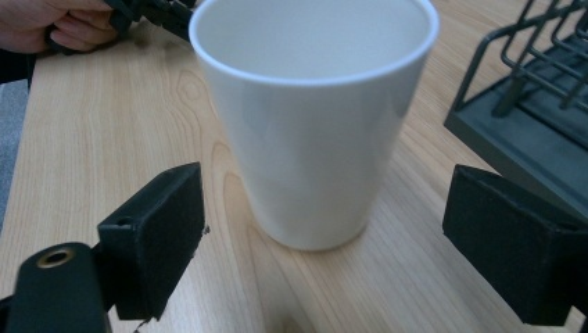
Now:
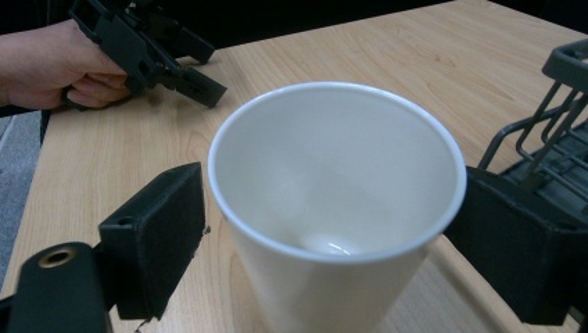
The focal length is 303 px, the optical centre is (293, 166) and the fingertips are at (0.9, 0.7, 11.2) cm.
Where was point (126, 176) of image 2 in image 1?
[118, 112]
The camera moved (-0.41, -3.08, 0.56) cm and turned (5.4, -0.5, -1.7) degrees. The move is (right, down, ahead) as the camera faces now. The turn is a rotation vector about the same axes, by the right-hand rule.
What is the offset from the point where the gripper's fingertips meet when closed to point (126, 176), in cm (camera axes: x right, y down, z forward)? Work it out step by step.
In image 1: (118, 112)
Lens distortion: small
Corrected for the turn = (118, 112) rotated by (-5.4, 0.5, 1.7) degrees = (125, 136)
Shift in y = 136 - 176 = -40 px
Pixels from centre = 136 - 166 = -30 px
Depth = (focal length * move down - pixels from centre * move ahead) / shift = (303 * (-3.08) - (-30) * 0.56) / (-40) = (-933.24 - (-16.8)) / (-40) = -916.44 / (-40) = 22.9 cm
Right of the camera = (x - centre x) * depth / focal length = (126 - 293) * 22.9 / 303 = -12.6 cm
Down from the camera = (y - centre y) * depth / focal length = (176 - 166) * 22.9 / 303 = 0.8 cm
Offset = (right, down, depth) - fingertips = (-12.6, 0.8, 22.9) - (0.9, 0.7, 11.2) = (-13.5, 0.1, 11.7) cm
Is that point where the fingertips would close? no
